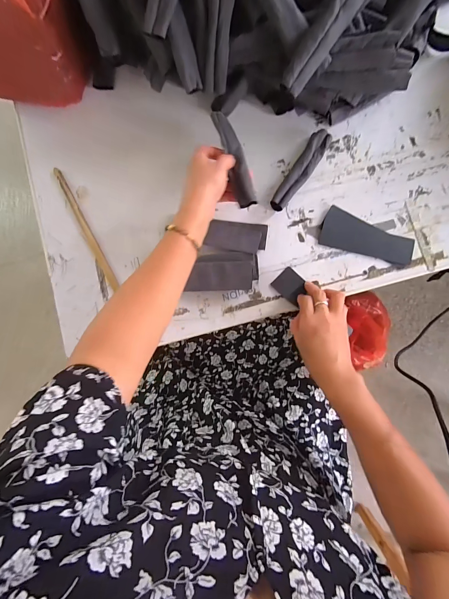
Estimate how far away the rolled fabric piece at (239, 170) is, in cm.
42.1
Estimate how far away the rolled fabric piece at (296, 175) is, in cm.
46.4
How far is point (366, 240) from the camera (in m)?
0.455
